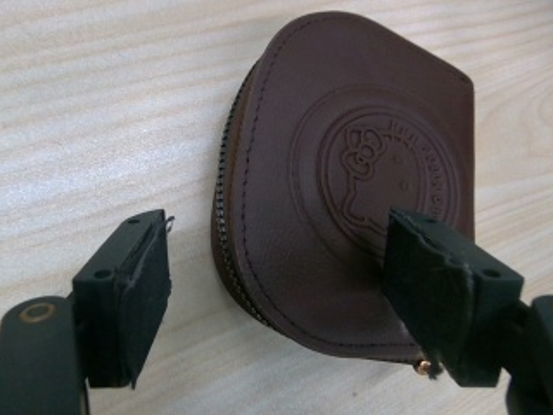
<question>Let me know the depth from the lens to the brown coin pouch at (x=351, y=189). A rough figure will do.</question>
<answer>5 inches.</answer>
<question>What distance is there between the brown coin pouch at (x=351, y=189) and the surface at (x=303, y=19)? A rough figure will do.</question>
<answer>2 inches.</answer>
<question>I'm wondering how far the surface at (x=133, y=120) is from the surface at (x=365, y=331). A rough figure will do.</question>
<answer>4 inches.</answer>
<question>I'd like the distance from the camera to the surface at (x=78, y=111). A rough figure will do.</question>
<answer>5 inches.</answer>
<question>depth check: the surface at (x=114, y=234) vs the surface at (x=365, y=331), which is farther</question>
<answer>The surface at (x=365, y=331).</answer>
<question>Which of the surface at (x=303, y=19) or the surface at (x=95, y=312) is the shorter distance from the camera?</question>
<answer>The surface at (x=95, y=312).</answer>
